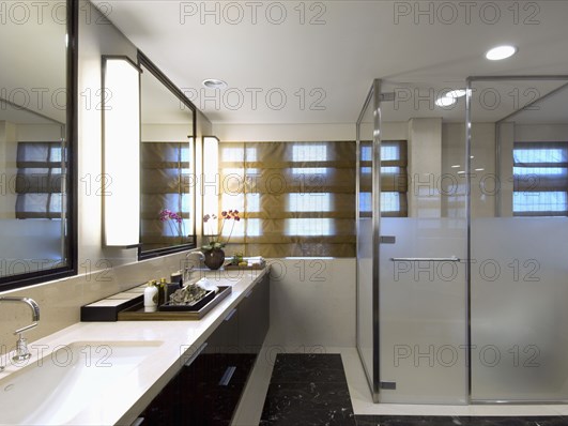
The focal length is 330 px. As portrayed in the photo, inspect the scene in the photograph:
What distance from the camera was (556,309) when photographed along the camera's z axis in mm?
2477

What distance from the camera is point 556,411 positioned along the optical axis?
2.39 metres

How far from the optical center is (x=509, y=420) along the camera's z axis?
2300mm

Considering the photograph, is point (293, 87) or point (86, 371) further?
point (293, 87)

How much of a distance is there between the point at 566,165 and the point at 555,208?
331 mm

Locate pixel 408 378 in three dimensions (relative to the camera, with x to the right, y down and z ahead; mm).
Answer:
(950, 1264, 2553)

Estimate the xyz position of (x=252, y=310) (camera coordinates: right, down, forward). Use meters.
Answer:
(-0.23, 0.73, 2.49)

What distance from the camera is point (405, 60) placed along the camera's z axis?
7.26 feet

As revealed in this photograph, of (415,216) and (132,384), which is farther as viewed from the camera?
(415,216)

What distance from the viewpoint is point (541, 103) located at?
2.54 metres

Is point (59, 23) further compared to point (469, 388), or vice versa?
point (469, 388)

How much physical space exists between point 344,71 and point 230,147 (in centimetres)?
163

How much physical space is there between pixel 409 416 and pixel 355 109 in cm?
255

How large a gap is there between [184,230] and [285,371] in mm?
1566

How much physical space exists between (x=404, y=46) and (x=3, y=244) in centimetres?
222

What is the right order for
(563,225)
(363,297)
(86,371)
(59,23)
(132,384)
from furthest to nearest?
(363,297) > (563,225) > (59,23) > (86,371) > (132,384)

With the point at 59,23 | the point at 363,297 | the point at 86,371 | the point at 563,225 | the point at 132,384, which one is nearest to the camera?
the point at 132,384

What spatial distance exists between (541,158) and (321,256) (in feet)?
6.75

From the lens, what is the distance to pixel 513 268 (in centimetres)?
249

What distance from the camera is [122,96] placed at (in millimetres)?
1776

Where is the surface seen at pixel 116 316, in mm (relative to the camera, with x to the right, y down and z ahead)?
(-767, 471, 1527)

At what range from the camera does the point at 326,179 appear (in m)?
3.54

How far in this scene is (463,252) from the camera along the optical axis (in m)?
2.51
